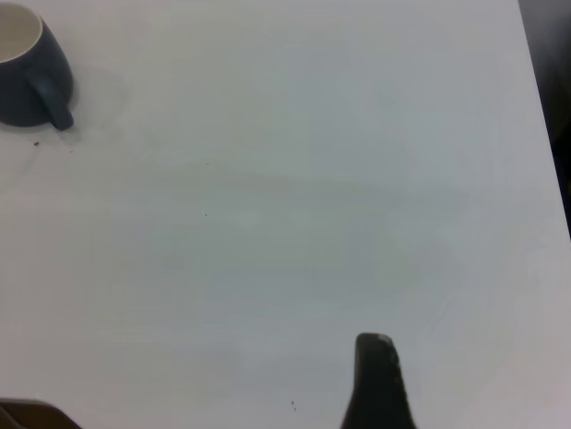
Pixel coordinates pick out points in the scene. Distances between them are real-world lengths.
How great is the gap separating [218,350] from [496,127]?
36.0 centimetres

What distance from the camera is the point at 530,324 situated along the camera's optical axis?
1.574ft

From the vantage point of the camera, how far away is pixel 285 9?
0.659m

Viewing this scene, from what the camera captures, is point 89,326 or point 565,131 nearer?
point 89,326

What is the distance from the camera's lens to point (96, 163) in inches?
21.49

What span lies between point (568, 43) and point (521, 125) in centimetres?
34.6

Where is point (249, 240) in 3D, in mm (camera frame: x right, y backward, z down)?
(-33, -510, 24)

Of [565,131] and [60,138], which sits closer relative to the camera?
[60,138]

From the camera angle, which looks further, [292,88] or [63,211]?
[292,88]

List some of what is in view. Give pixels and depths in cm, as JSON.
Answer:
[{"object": "table", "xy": [298, 207], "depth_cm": 52.9}]

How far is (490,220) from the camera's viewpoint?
1.731 feet

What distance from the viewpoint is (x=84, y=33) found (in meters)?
0.630

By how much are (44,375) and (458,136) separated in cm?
44.1

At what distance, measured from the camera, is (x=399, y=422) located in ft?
0.299

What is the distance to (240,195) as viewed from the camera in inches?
21.01

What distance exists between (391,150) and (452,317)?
0.178m

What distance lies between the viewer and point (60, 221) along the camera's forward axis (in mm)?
514

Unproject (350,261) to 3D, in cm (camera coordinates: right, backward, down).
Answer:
(5.8, -50.3, 4.2)
